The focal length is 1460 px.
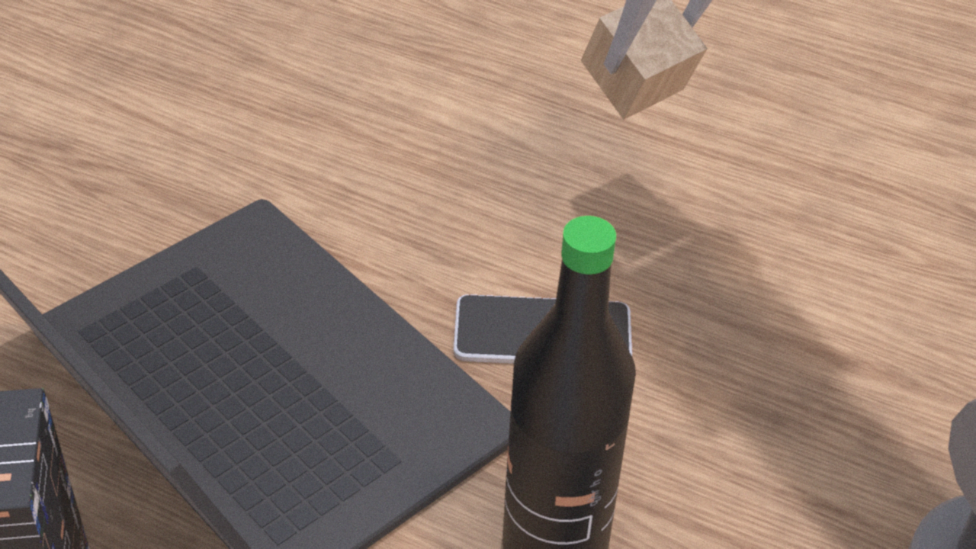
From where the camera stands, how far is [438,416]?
1099mm

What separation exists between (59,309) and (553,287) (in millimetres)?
398

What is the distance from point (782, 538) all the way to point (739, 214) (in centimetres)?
34.0

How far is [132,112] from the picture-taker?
135.7 cm

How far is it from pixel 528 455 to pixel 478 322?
0.860 feet

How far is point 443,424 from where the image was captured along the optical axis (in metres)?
1.094

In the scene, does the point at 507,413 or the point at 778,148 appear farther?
the point at 778,148

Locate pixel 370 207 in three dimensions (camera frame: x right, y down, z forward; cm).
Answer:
(-10.3, -5.9, 127.7)

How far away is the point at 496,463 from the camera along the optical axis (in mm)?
1085

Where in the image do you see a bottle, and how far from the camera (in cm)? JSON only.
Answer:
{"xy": [569, 406], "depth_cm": 87.8}

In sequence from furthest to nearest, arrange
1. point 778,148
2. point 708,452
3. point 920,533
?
point 778,148 → point 708,452 → point 920,533

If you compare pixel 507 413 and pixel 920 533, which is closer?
pixel 920 533

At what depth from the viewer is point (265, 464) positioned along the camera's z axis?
3.482ft

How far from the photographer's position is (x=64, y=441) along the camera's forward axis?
1.087 meters

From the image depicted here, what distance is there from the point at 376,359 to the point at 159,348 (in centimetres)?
16.9

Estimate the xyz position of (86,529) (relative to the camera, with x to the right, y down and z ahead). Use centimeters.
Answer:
(-28.3, 18.0, 103.3)

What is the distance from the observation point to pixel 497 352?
1.151 m

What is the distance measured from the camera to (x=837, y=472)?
1.089m
